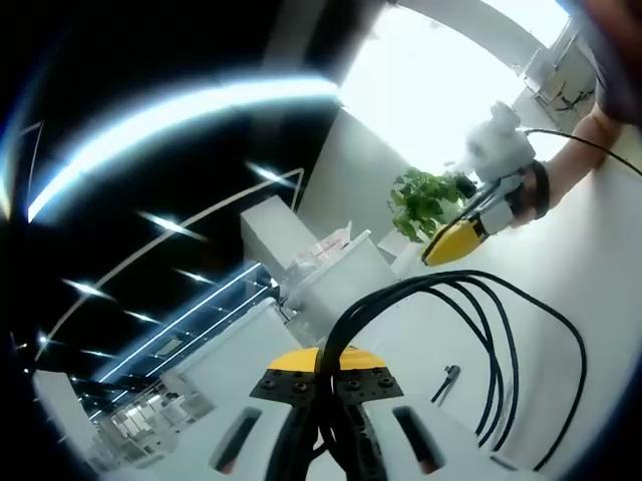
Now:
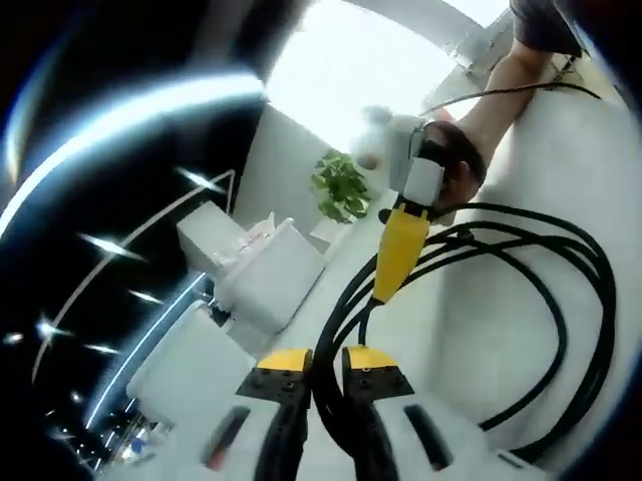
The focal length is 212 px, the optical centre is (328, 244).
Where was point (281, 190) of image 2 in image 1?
[349, 195]
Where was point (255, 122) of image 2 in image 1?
[328, 124]
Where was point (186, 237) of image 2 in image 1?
[248, 228]
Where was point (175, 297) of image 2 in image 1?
[226, 281]
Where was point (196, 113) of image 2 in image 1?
[269, 110]
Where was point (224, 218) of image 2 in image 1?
[289, 215]
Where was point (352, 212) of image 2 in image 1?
[425, 232]
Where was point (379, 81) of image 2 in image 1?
[452, 97]
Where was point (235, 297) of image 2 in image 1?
[306, 300]
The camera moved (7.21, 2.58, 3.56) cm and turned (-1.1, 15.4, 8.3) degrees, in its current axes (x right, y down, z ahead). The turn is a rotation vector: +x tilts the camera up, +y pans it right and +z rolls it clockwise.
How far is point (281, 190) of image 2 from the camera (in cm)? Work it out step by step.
Same point in image 1: (349, 195)
Lens distortion: small
Corrected for the turn = (349, 195) rotated by (1.1, -15.4, -8.3) degrees = (284, 192)
Shift in x = 284 - 281 = 3 px, too small to triangulate
Estimated depth ≈ 320.7 cm
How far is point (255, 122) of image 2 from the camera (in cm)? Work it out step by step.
Same point in image 1: (328, 124)
Lens distortion: too large to triangulate
Estimated depth ≈ 264.9 cm
